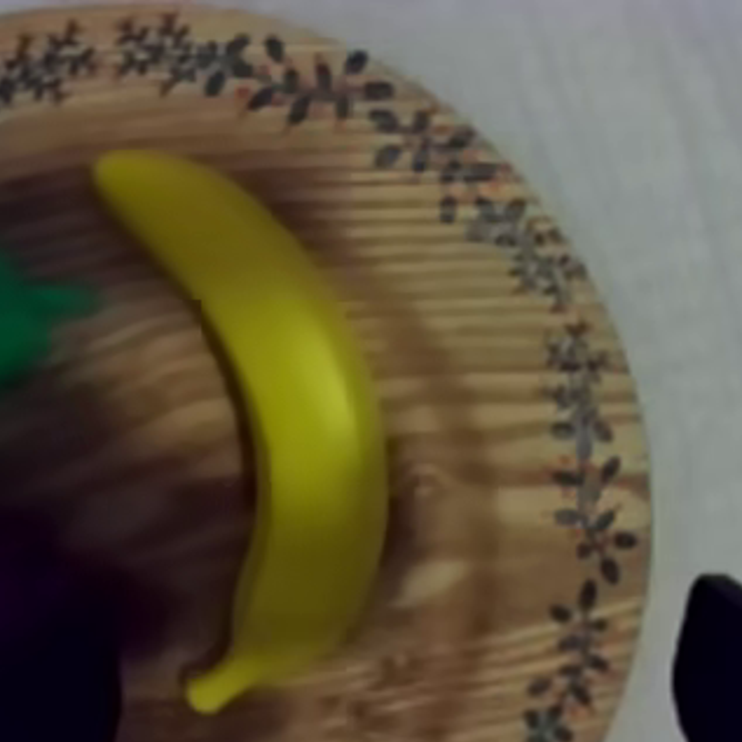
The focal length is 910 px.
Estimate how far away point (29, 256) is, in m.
0.240
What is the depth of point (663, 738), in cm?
30.7
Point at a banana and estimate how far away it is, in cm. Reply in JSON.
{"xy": [221, 246], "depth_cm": 22.8}
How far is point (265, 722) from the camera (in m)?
0.273
